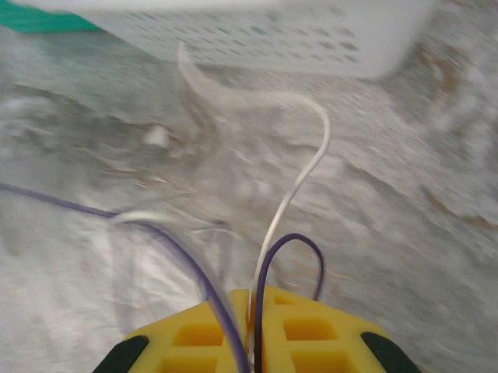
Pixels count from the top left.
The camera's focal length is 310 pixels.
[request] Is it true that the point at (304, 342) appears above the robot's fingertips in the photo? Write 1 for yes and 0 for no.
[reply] 0
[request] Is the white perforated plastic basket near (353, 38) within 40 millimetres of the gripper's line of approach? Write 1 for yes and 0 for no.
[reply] 0
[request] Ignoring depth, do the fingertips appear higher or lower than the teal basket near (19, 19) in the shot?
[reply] lower
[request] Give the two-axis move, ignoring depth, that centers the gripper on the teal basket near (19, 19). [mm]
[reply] left: 252 millimetres, then up: 98 millimetres
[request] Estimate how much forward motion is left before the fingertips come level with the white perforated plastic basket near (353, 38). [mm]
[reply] ~78 millimetres
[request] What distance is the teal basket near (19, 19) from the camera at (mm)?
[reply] ~330 millimetres
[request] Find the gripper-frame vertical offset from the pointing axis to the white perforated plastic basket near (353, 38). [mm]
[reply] up: 74 millimetres
